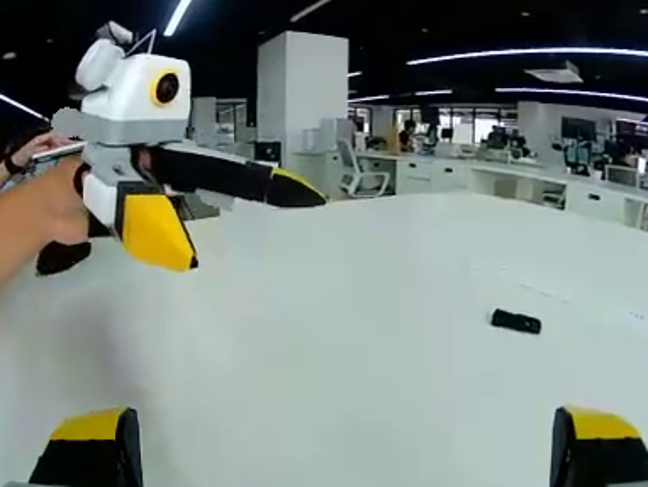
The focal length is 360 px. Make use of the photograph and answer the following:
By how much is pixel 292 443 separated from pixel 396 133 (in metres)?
3.699

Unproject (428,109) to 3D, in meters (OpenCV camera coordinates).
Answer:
(1.588, -2.097, 5.114)

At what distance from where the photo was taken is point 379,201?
0.817 meters

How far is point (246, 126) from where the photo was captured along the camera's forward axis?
5.390 meters

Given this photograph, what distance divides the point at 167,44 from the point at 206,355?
5.654m

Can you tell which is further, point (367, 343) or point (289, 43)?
point (289, 43)

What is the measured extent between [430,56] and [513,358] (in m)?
5.654

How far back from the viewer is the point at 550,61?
13.900 feet

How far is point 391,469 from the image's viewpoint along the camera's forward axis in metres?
0.135

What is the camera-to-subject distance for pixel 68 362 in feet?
0.676

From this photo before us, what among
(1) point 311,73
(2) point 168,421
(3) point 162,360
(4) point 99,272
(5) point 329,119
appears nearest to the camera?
(2) point 168,421

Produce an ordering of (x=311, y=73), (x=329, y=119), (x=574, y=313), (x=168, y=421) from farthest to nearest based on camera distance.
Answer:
(x=311, y=73), (x=329, y=119), (x=574, y=313), (x=168, y=421)

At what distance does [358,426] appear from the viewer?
0.535 feet

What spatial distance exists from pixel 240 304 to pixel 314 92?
4.832 m

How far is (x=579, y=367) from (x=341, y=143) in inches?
138.54

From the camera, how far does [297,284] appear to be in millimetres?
349

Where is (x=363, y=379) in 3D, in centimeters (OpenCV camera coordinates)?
(2.3, 8.1, 20.2)

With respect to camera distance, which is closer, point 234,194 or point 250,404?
point 250,404

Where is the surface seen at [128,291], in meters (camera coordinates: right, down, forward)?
(-0.206, 0.047, 0.333)

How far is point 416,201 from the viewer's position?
81.3 centimetres

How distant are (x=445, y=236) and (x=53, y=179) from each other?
1.612 feet

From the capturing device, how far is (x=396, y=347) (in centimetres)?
23.5

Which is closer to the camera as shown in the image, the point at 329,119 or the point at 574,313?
the point at 574,313
